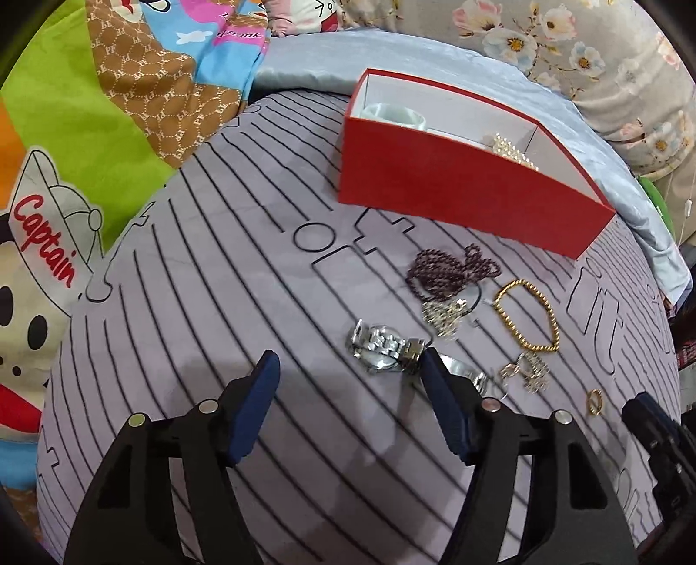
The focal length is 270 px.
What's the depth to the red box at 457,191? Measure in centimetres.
15.8 centimetres.
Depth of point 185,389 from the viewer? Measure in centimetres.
10.6 centimetres.
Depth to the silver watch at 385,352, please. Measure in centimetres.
12.4 centimetres.
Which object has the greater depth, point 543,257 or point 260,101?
Point 260,101.
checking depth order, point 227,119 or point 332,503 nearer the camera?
Point 332,503.
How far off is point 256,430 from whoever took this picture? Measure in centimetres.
7.9 centimetres.
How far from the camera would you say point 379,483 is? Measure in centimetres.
9.5 centimetres.
